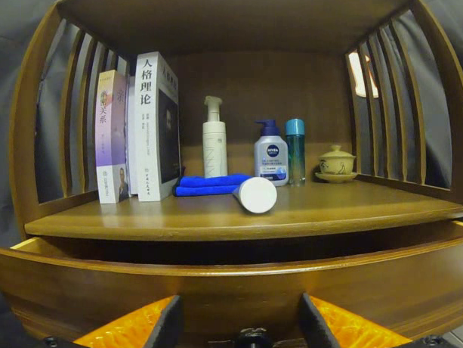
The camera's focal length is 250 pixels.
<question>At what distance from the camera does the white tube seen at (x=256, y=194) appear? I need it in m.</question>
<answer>0.238 m from the camera.</answer>
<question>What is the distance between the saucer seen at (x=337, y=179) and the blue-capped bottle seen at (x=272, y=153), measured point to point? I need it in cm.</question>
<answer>About 14.3 cm apart.</answer>
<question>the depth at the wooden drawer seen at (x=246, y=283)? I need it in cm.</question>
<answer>It's about 13.8 cm away.</answer>
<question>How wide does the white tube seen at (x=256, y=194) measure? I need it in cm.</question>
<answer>Maybe 4.0 cm.</answer>
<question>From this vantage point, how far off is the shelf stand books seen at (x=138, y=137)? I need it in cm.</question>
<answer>Estimated at 32.1 cm.</answer>
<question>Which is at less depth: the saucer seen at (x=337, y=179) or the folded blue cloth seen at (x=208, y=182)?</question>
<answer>The folded blue cloth is the nearer one.</answer>
